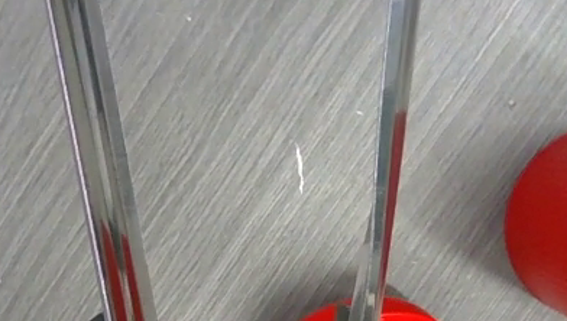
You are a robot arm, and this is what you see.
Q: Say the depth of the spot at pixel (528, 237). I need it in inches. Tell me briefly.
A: The spot at pixel (528, 237) sits 12 inches from the camera.
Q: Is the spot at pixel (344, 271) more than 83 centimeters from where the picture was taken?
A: Nope
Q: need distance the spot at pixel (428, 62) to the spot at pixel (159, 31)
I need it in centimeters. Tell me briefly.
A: From the spot at pixel (428, 62) to the spot at pixel (159, 31) it is 14 centimeters.
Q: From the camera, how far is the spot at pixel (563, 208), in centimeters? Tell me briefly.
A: Seen from the camera, the spot at pixel (563, 208) lies at a depth of 29 centimeters.
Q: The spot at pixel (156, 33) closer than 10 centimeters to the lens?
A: Nope
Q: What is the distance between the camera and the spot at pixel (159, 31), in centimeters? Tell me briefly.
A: The spot at pixel (159, 31) appears at a camera distance of 33 centimeters.
